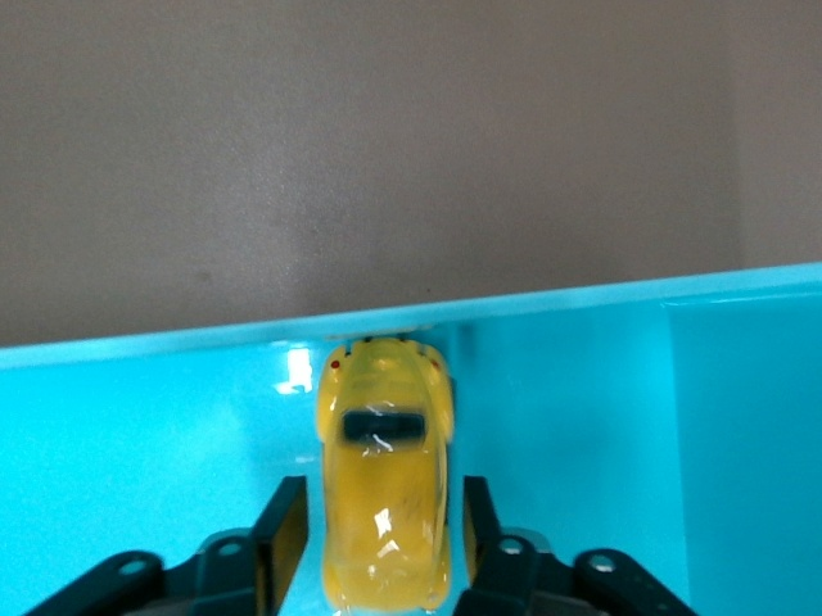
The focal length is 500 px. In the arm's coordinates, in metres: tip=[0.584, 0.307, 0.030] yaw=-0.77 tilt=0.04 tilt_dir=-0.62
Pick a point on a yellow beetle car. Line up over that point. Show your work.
Yellow beetle car: at (384, 481)
Going straight down, the gripper lands at: (383, 501)
Gap right in the picture ~ 0.001 m
Gap up in the picture ~ 0.018 m
Picture right, in the arm's axes = (cos(yaw), sin(yaw)) = (cos(-0.77), sin(-0.77)) = (0.718, -0.696)
Picture up, in the arm's axes = (-sin(yaw), cos(yaw)) = (0.696, 0.718)
Move = gap right * picture right + gap up * picture up = 0.001 * (0.718, -0.696) + 0.018 * (0.696, 0.718) = (0.013, 0.012) m
New position = tip + move = (0.584, 0.307) + (0.013, 0.012) = (0.597, 0.319) m
Length of the move = sqrt(0.013**2 + 0.012**2) = 0.018 m
Lined up already (within 0.02 m)? 0.018 < 0.02, so yes
